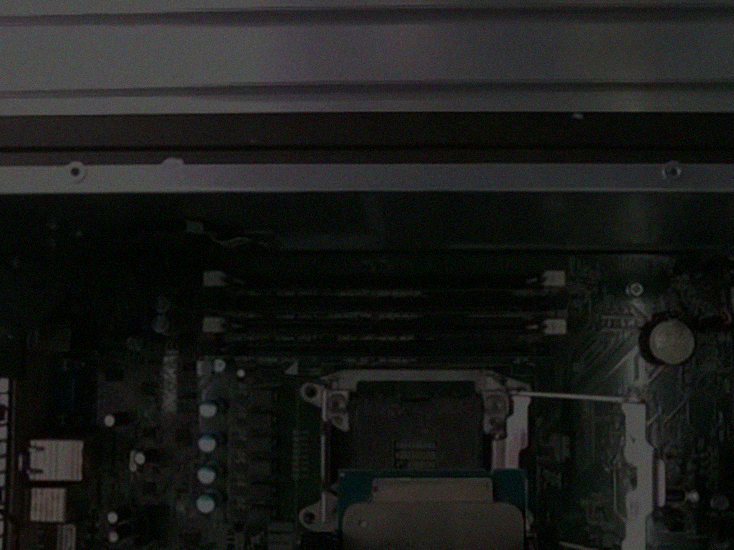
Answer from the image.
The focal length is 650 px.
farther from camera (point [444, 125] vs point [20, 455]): point [20, 455]
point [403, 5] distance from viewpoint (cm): 33.2
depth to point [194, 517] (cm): 29.0
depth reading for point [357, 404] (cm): 28.9
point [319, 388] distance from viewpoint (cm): 29.2
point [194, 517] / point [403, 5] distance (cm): 26.5
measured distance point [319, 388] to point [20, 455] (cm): 12.5
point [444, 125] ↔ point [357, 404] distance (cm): 16.8
